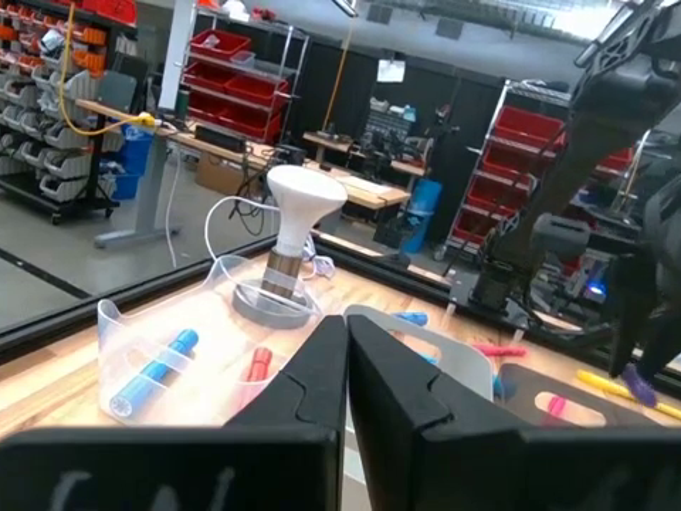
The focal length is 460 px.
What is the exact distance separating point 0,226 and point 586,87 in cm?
300.2

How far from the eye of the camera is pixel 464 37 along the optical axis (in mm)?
4341

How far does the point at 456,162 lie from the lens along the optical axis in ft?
13.995

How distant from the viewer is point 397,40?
14.433 feet

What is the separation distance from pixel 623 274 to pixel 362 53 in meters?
4.507

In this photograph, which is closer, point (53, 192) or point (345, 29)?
point (53, 192)

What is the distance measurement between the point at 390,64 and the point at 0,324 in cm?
376.2

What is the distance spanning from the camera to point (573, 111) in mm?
520

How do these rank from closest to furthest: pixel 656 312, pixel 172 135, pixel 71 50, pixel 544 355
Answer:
1. pixel 656 312
2. pixel 544 355
3. pixel 172 135
4. pixel 71 50

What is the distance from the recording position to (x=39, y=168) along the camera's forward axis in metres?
2.800

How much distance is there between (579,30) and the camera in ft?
13.785

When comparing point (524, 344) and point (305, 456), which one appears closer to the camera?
point (305, 456)

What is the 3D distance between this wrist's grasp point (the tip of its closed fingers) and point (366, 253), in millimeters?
798

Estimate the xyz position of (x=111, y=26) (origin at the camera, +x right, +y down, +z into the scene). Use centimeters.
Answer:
(-130.9, -130.9, 252.3)

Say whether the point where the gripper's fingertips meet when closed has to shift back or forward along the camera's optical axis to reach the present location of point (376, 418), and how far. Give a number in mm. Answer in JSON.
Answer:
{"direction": "back", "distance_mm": 31}

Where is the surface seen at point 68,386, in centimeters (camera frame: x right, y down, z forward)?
(-20.9, 10.1, 33.5)

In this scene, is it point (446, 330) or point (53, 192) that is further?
point (53, 192)

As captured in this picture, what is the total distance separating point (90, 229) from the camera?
2.863 m

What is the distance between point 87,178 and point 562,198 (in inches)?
121.26

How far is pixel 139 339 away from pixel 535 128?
446.8 centimetres

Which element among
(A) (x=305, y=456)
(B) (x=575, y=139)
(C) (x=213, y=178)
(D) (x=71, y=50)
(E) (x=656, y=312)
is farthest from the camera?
(C) (x=213, y=178)

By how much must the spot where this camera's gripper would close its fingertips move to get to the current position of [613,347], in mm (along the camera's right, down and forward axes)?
(193, 45, 230)

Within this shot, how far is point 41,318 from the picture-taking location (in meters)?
0.383

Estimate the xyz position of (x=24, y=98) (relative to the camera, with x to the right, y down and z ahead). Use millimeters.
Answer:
(-2007, -998, 2761)

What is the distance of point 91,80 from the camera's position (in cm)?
259.0

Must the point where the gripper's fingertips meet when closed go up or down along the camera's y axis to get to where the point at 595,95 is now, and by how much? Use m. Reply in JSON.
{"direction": "up", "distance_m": 0.186}

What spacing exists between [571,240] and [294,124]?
14.887 ft
